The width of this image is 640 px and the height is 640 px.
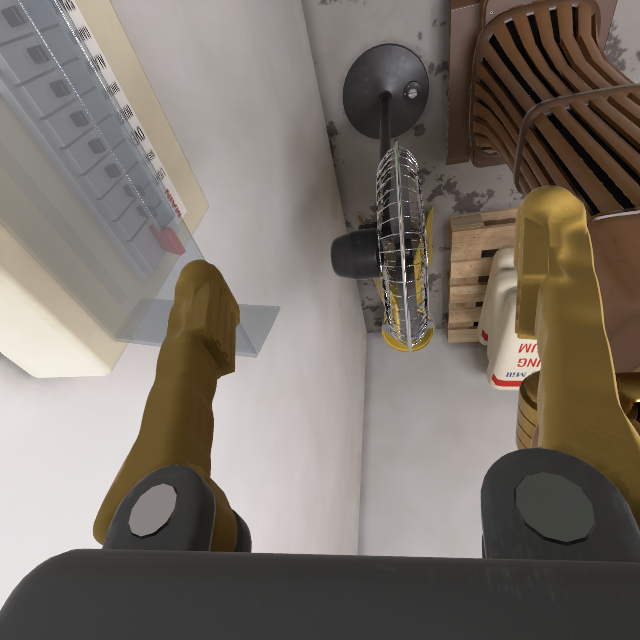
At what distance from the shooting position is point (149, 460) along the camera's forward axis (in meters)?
0.079

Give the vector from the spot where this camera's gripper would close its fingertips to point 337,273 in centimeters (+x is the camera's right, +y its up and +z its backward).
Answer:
(2.3, 7.6, -64.4)

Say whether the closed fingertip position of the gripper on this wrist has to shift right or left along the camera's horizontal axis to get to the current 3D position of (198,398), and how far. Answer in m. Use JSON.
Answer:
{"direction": "left", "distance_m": 0.046}

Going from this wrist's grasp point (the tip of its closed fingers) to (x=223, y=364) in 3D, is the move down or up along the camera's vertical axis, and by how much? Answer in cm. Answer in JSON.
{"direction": "down", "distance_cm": 3.6}

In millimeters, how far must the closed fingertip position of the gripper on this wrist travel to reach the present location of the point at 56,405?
309

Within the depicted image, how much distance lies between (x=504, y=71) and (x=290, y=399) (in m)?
1.048

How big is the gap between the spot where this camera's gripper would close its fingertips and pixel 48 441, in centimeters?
31.4

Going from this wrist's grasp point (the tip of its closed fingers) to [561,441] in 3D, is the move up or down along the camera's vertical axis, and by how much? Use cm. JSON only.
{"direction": "down", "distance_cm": 4.1}

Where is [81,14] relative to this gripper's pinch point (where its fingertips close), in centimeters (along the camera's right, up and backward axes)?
(-18.8, 20.1, -13.6)

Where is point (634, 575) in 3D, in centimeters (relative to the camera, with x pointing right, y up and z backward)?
(3.0, -2.4, -3.5)

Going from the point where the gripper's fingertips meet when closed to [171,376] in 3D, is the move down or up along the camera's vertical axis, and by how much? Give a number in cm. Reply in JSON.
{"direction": "down", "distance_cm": 3.7}

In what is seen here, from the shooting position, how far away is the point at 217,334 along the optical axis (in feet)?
0.382

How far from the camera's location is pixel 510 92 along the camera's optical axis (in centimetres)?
100.6

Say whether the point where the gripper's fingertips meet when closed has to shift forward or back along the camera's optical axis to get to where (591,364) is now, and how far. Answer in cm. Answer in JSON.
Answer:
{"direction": "back", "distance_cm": 6.7}

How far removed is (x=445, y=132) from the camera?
1505mm

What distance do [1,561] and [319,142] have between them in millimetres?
1431

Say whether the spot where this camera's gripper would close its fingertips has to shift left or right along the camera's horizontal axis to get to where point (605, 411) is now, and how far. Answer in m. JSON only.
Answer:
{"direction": "right", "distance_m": 0.032}

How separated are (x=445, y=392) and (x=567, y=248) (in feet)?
6.930

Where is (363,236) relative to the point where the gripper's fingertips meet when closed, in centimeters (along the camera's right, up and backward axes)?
(7.3, 14.6, -60.6)

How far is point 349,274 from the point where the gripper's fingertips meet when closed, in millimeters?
637
